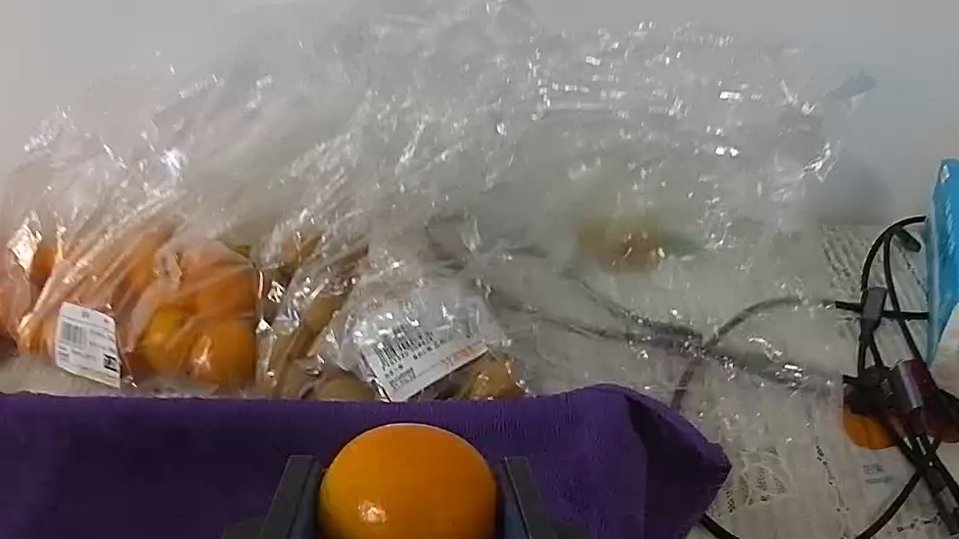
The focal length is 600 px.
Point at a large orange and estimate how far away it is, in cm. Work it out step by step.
Pixel: (408, 501)
Endpoints: (318, 507), (495, 507)
Apparent span = 495 - 318 = 177 px
Physical span ≈ 3.2 cm
Distance from the camera = focal length × physical span / apparent span = 600 × 3.2 / 177 = 10.8 cm
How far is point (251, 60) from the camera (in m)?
0.26
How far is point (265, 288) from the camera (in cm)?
28.5
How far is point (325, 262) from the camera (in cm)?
26.4
